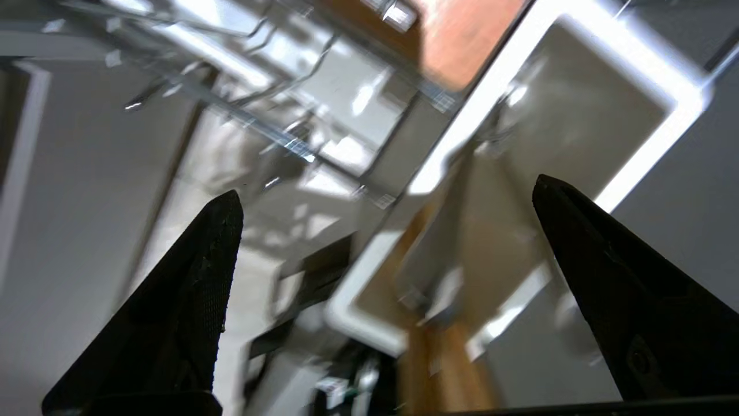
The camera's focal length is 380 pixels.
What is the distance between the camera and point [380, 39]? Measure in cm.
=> 13.9 cm
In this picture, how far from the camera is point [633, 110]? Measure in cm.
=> 15.5 cm
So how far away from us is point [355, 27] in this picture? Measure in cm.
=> 13.7 cm
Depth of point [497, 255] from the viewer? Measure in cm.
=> 18.9 cm
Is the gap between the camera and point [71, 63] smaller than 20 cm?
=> no
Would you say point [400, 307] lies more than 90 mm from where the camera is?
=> yes
